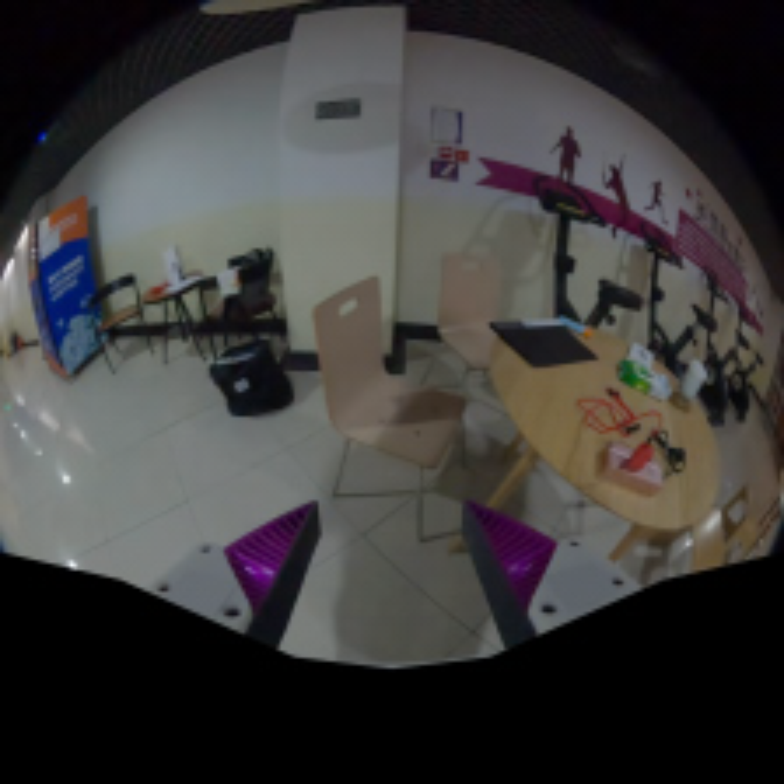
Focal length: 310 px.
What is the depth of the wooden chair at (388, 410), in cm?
121.7
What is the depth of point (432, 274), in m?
2.177
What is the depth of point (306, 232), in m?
1.535
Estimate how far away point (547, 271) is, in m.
2.075
